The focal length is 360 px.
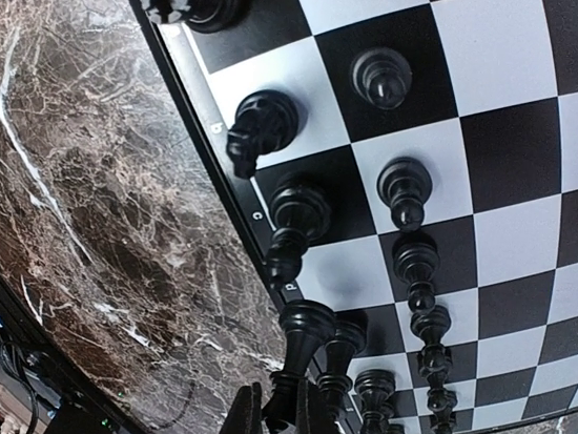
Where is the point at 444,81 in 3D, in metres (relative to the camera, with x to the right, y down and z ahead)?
(0.041, -0.035, 0.084)

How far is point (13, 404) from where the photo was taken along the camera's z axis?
398 millimetres

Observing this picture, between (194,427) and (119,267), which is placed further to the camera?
(194,427)

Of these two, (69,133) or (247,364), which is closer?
(69,133)

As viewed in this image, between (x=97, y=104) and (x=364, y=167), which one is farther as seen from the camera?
(x=97, y=104)

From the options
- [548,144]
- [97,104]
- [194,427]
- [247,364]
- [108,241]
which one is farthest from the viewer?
[194,427]

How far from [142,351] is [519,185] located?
0.227 metres

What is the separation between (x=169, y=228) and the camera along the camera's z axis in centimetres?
15.1

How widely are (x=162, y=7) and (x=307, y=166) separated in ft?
0.196

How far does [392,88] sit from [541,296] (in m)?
0.106

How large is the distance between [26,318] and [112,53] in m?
0.248

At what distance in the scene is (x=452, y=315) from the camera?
0.412 ft

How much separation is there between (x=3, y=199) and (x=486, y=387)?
28.4cm

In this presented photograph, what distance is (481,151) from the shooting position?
0.092 meters

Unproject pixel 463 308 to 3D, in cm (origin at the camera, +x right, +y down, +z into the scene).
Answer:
(6.6, 3.4, 12.2)

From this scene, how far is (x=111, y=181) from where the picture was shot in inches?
5.63

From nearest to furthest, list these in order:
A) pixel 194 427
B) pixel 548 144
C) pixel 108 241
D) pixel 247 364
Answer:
pixel 548 144
pixel 108 241
pixel 247 364
pixel 194 427

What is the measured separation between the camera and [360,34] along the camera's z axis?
82 mm

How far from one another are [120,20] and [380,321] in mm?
148

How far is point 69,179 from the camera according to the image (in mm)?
147

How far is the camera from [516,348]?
13.0 cm

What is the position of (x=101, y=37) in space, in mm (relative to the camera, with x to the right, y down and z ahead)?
(-69, -66, 109)

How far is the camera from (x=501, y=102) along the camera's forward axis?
8.3cm
